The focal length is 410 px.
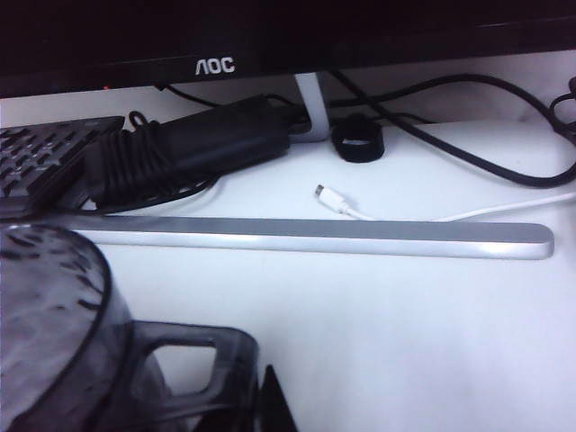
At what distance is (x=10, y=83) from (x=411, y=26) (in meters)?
0.254

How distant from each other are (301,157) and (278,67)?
0.106 m

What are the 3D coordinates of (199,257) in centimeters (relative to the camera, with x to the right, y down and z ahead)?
(-5.7, 2.6, 24.9)

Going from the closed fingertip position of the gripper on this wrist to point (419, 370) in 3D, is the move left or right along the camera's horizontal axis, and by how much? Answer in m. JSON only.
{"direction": "right", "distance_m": 0.062}

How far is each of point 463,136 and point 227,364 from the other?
29.0cm

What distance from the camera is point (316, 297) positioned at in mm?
212

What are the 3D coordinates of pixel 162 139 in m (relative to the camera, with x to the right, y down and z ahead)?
(-0.098, -0.057, 0.309)

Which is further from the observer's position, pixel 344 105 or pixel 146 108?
pixel 146 108

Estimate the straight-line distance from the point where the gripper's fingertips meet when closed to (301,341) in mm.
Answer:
99

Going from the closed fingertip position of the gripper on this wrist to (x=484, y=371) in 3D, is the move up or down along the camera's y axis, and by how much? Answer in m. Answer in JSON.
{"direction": "down", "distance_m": 0.027}

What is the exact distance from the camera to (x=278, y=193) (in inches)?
11.49

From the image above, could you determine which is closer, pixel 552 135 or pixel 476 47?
pixel 476 47

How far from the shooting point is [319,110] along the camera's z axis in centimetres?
30.0

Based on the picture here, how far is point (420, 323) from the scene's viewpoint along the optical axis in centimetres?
19.0

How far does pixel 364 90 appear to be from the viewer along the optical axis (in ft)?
1.183

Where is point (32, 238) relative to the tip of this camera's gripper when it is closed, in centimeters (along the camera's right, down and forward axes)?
(-6.2, -3.1, 1.6)

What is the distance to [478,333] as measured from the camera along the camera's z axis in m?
0.182

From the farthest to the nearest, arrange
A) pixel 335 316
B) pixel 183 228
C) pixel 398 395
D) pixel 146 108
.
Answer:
pixel 146 108, pixel 183 228, pixel 335 316, pixel 398 395

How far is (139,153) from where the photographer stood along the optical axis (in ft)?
0.980

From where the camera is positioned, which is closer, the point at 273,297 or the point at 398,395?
the point at 398,395

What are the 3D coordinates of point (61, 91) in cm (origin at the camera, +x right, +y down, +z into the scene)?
(-15.1, -8.0, 26.8)

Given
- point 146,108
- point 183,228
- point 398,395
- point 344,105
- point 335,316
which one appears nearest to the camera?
point 398,395

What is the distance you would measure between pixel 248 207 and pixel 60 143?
0.178 meters

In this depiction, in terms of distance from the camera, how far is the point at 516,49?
20.6 centimetres

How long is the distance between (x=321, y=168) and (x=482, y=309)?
15.9 centimetres

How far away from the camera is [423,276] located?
0.213 m

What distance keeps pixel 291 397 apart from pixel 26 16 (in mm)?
255
